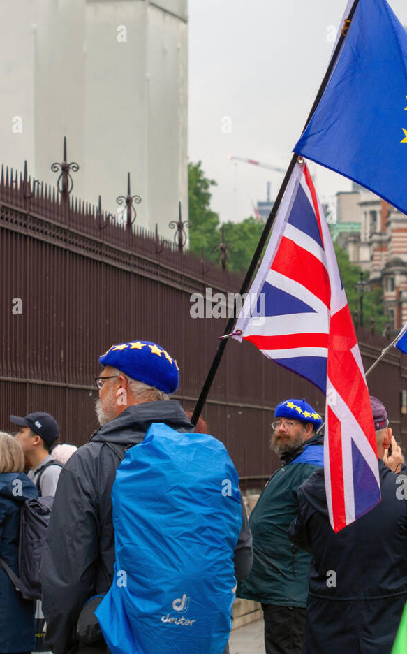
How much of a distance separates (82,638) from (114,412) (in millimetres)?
848

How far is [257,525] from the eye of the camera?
752 centimetres

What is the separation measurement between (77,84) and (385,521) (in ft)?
49.0

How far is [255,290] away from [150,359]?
108cm

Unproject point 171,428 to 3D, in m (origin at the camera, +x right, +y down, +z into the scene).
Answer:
(-0.11, 0.34, 3.99)

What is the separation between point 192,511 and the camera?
3677mm

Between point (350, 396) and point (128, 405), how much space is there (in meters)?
1.14

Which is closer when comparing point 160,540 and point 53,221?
point 160,540

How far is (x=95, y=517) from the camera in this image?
3.83m

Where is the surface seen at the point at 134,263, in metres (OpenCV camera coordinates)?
(-0.54, -0.50, 9.39)

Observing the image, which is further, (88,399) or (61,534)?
(88,399)

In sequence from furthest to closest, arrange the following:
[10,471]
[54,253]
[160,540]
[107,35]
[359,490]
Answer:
1. [107,35]
2. [54,253]
3. [10,471]
4. [359,490]
5. [160,540]

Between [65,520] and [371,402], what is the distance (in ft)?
7.69

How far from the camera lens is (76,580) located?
3.77m

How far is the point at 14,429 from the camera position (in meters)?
7.82

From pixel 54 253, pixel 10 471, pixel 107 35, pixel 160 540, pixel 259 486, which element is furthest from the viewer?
pixel 107 35

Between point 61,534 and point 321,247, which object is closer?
point 61,534

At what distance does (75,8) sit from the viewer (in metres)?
18.7

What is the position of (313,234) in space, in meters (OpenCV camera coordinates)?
(0.49, -0.41, 5.30)

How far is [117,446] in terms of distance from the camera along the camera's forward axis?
3966 millimetres

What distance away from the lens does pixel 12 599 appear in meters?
6.73

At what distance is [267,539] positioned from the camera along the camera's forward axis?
746 centimetres

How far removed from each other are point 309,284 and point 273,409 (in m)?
7.87
